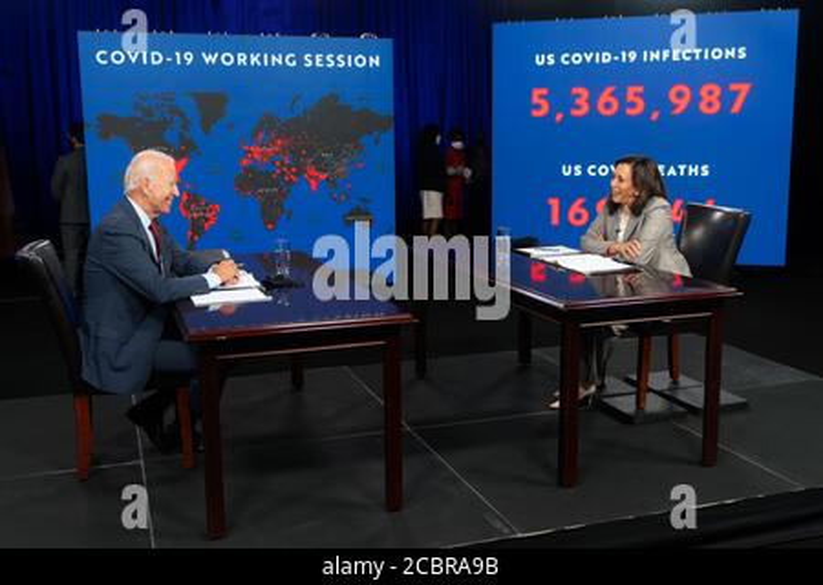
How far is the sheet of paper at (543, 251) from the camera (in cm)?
418.4
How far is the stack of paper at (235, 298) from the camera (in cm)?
311.7
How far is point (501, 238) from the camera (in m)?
3.978
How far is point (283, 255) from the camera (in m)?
3.547
